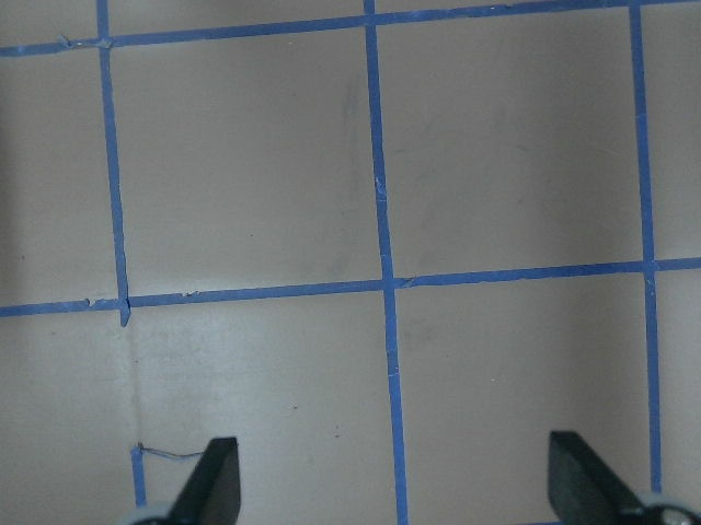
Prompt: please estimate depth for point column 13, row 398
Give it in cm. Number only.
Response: 47.7

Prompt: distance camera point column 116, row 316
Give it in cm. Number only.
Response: 47.2

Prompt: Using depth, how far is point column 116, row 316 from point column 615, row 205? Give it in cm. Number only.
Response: 47.0

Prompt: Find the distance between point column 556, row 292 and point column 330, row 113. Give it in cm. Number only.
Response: 26.4

